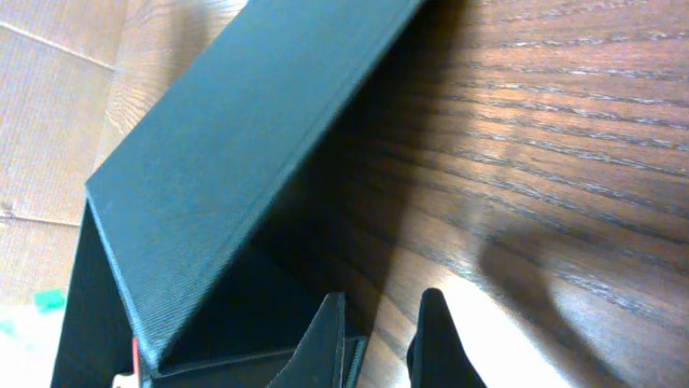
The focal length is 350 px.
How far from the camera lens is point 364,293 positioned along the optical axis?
146mm

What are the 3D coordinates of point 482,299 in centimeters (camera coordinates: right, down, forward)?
(4.5, 3.3, 10.9)

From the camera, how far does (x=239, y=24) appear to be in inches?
9.31

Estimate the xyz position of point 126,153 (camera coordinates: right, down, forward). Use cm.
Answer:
(-13.1, -2.4, 21.2)

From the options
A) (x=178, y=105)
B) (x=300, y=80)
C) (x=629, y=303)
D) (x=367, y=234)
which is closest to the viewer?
(x=629, y=303)

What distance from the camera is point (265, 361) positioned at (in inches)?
4.25

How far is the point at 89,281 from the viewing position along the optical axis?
24.4 cm

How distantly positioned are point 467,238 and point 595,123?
0.049m

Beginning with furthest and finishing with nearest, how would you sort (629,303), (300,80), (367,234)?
(367,234) → (300,80) → (629,303)

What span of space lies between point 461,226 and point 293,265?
98mm

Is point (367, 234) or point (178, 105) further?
point (178, 105)

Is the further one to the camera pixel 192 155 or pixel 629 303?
pixel 192 155

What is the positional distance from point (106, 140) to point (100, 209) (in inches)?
26.91

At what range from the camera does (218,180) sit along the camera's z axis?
0.391ft

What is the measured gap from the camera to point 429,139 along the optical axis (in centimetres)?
13.2

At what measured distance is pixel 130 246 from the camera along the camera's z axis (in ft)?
0.427

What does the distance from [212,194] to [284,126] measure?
0.033m

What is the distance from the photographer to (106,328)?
0.263m

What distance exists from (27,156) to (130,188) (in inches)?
33.25

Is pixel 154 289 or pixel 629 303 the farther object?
pixel 154 289

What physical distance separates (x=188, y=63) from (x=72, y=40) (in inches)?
23.90

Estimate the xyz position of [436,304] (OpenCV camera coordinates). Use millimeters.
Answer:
(22, 26, 81)

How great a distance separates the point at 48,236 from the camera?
827 millimetres
